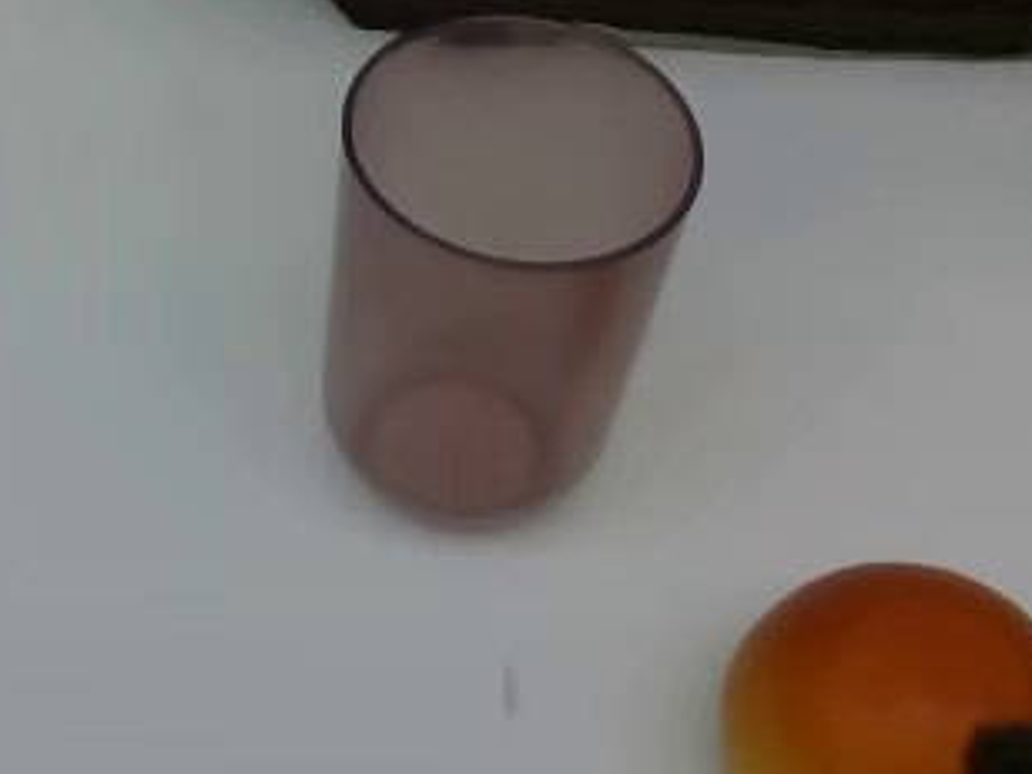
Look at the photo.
Teleop here, how wide is the cup at (517, 189) so I can set the jaws? Answer: ~63 mm
In the real world, how long is the cup at (517, 189)? Answer: ~107 mm
I want to know how far the red-orange round fruit at (862, 685) is from the cup at (517, 189). Answer: ~124 mm
